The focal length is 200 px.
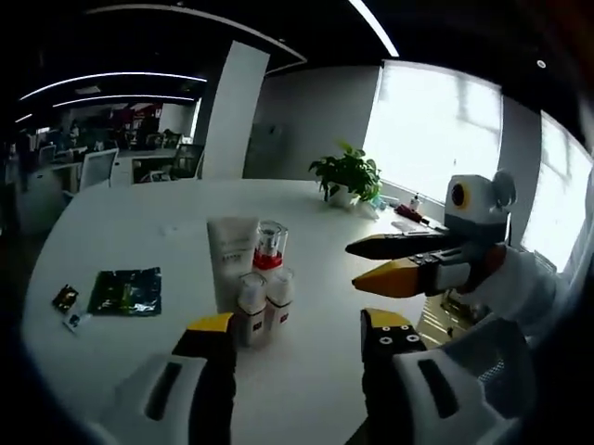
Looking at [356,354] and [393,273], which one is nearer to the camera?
[393,273]

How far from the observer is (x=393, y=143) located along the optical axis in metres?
2.145

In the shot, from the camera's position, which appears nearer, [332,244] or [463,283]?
[463,283]

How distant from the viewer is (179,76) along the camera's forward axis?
121.74 inches

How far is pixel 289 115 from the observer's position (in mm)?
3039

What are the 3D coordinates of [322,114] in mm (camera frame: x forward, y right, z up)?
(2649, 335, 1649)

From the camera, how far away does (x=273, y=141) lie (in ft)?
10.693

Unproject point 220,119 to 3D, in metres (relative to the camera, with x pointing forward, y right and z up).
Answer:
(2.342, -1.141, 1.475)

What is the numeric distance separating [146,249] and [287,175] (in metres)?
3.000

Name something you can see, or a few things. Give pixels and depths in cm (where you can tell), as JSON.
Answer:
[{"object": "potted plant", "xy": [348, 174], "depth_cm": 97.9}, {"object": "green packet", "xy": [126, 291]}, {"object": "white tube", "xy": [231, 256], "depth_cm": 19.5}, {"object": "clear bottle", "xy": [270, 245]}, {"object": "white table", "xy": [139, 231], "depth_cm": 40.7}]

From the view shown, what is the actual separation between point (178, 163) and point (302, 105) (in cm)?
214.8

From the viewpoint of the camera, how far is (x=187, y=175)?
1857 mm

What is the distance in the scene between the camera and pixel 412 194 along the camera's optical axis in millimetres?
2046

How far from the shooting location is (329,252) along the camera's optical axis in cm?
55.7

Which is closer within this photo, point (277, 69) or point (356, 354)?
point (356, 354)

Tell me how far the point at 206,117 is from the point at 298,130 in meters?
1.483

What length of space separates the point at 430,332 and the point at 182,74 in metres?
6.305

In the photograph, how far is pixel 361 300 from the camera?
0.380 meters
